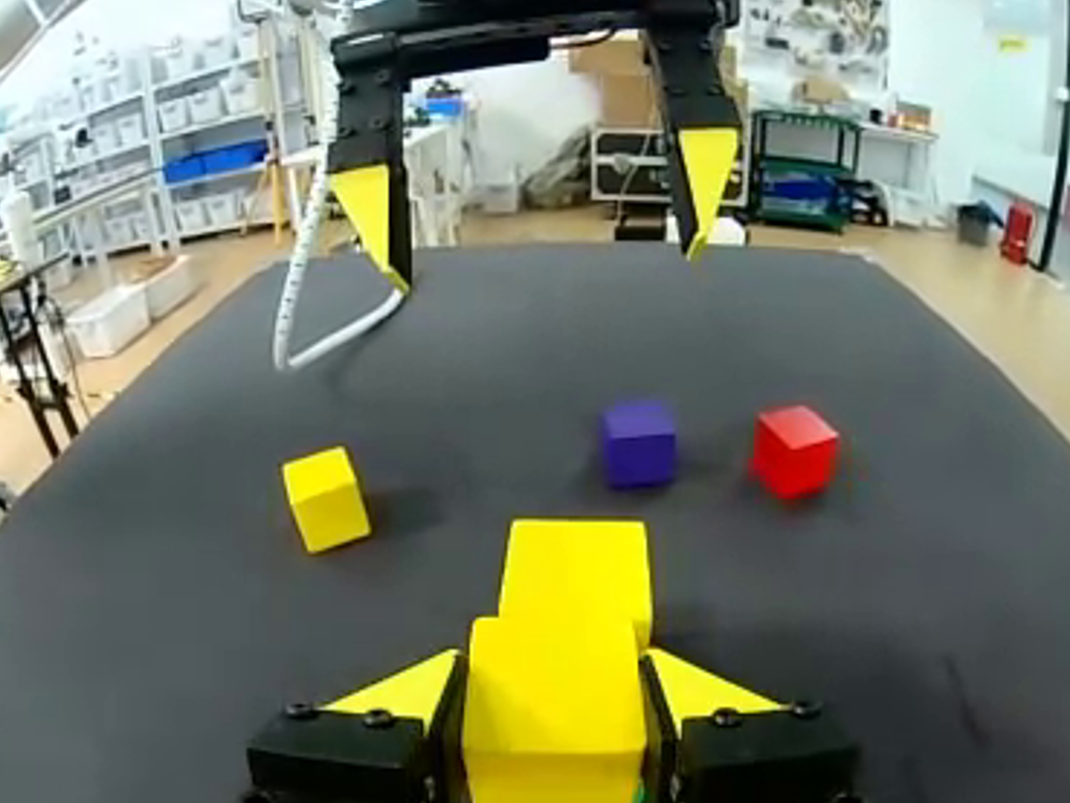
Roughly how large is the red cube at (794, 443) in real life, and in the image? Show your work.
Real span ≈ 4.3 cm
Endpoints: (794, 407), (794, 497)
Span in pixels = 497 - 407 = 90 px
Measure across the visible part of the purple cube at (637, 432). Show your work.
Real span ≈ 3.8 cm
Endpoints: (637, 404), (637, 485)
Span in pixels = 485 - 404 = 81 px
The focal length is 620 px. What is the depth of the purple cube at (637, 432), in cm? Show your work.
Depth = focal length * real span / span in pixels = 620 * 3.8 / 81 = 29.1 cm
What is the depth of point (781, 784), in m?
0.065
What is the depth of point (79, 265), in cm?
376.9
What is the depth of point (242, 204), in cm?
388.1
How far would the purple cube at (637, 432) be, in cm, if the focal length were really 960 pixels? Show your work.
Depth = focal length * real span / span in pixels = 960 * 3.8 / 81 = 45.0 cm
